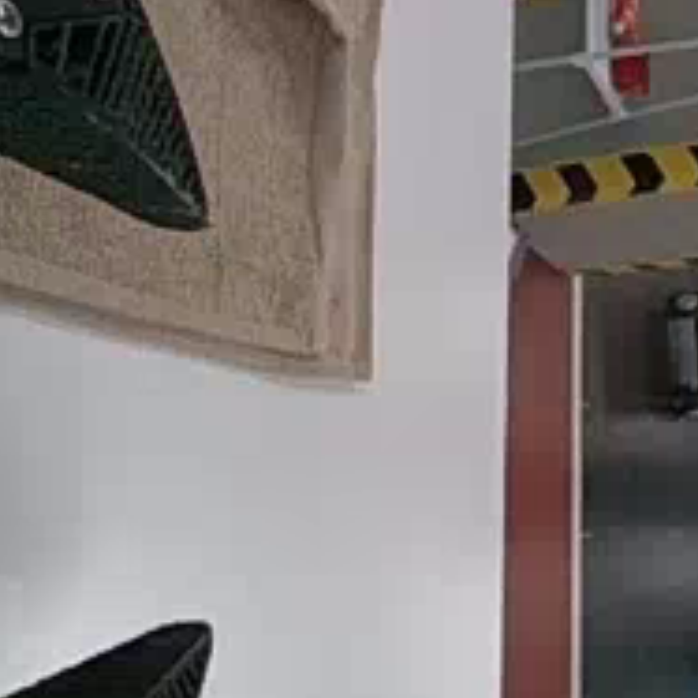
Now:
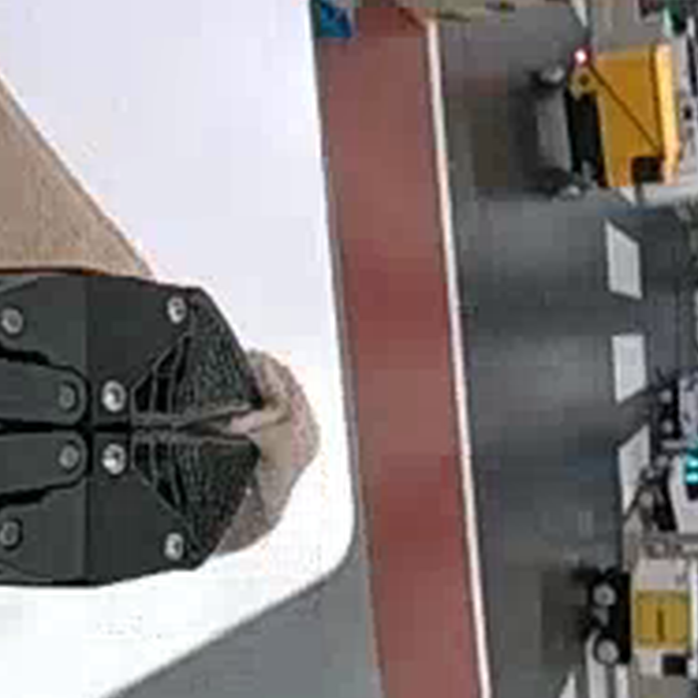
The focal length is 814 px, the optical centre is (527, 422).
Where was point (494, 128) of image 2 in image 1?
[628, 357]
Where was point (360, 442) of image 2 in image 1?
hidden
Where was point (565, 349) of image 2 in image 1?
[682, 556]
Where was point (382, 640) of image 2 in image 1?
out of view
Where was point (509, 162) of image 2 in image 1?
[639, 383]
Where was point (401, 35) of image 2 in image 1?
[551, 284]
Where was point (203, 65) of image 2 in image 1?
out of view
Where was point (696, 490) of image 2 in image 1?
out of view
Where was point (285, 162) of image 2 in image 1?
out of view
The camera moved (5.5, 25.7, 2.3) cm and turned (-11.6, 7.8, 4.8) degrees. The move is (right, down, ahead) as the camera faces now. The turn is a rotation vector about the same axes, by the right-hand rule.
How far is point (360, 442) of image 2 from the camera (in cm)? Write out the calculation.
Match in image 1: hidden, so can't triangulate
Estimated depth: about 237.9 cm
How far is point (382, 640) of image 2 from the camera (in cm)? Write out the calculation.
Match in image 1: out of view, so can't triangulate
Estimated depth: about 245.9 cm
